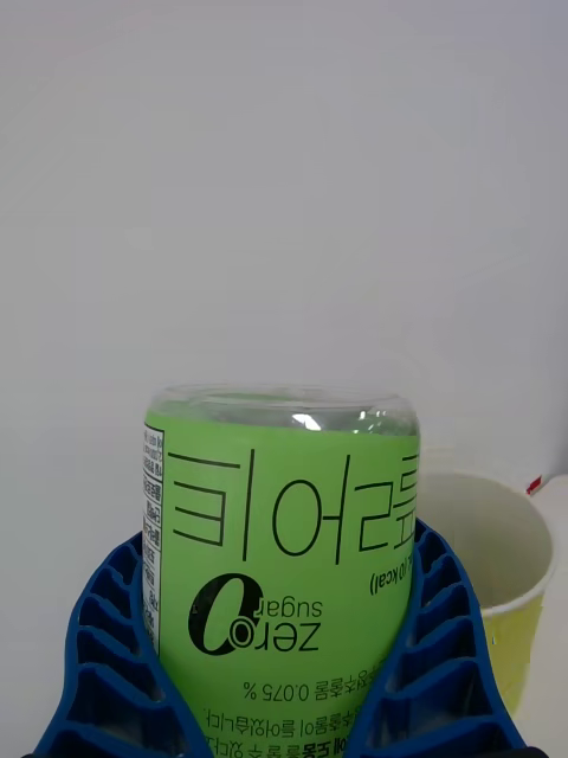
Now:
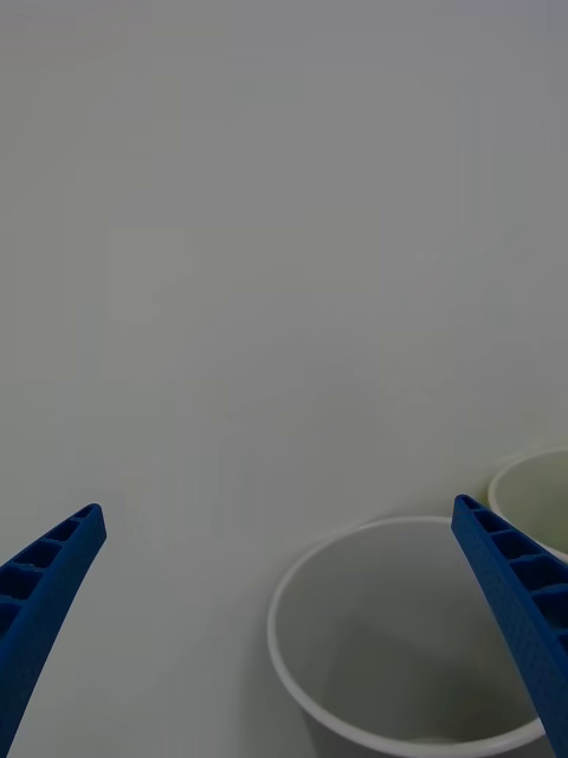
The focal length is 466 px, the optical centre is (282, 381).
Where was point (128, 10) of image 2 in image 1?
out of view
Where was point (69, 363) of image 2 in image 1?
out of view
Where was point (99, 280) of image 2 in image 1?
out of view
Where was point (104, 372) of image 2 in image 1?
out of view
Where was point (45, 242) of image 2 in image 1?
out of view
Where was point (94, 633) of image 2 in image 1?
out of view
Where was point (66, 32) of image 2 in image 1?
out of view
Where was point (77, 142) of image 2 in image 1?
out of view
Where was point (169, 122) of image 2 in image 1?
out of view
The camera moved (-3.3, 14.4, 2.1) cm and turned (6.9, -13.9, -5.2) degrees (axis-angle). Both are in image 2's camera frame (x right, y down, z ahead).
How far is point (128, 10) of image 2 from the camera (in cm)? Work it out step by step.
Same point in image 1: out of view, so can't triangulate
Depth ≈ 29.8 cm
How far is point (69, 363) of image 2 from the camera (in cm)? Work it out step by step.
Same point in image 1: out of view, so can't triangulate
Depth ≈ 31.7 cm
